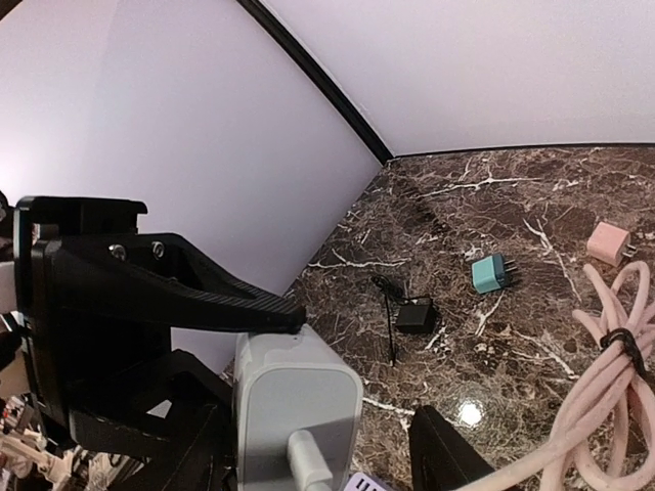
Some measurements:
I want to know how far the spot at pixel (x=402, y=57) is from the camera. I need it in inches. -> 24.2 in
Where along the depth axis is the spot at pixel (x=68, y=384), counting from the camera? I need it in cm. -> 9.4 cm
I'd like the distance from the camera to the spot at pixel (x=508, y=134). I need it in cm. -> 58.9 cm
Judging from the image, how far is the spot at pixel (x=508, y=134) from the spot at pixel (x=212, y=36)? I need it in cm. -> 67.4 cm
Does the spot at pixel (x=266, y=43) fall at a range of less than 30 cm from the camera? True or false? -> False
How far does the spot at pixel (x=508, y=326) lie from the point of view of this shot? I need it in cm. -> 37.1 cm
